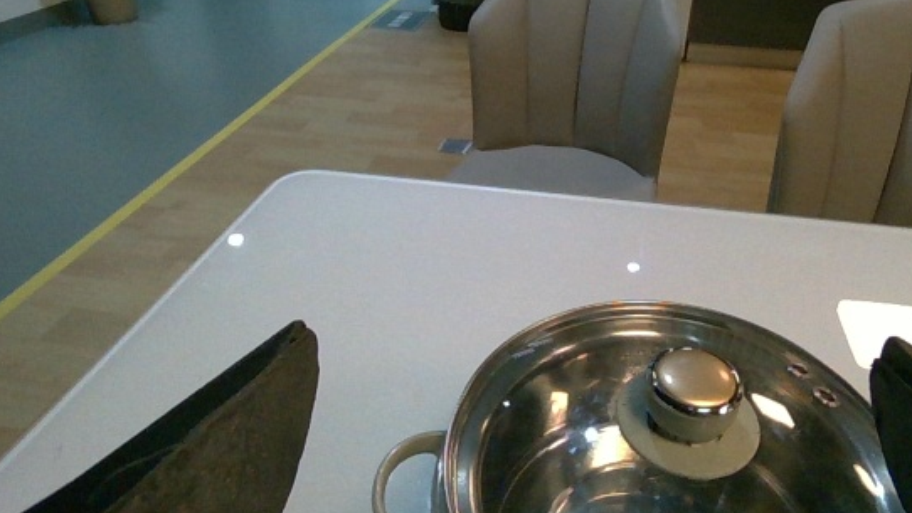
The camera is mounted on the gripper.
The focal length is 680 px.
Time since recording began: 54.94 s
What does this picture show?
A robot's or hand-held gripper's view of a shiny metal pot with a lid on a white table.
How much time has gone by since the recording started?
54.94 s
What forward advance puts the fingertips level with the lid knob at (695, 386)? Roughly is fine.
Roughly 0.16 meters
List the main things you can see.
Table, lidded pot, chairs, gripper fingers, floor
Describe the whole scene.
A lidded metal pot sits on a glossy white table, with dark gripper fingers reaching in from the sides. Padded chairs stand on the far side of the table. Behind them, the floor is part wood-look and part blue-grey, with a yellow line between the two areas.
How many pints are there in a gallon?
8 pints
